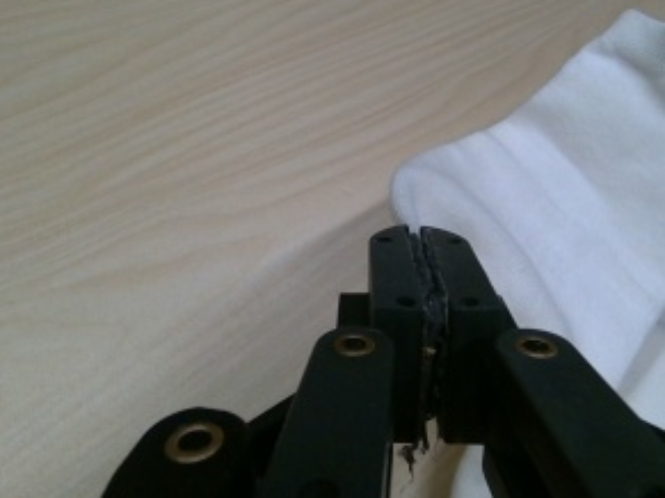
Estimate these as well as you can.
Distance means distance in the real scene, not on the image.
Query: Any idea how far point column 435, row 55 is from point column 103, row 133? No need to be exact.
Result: 172 mm
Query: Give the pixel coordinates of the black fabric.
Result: black fabric not visible
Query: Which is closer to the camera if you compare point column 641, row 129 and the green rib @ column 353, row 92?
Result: green rib not visible
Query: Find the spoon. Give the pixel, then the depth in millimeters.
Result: no spoon in this image
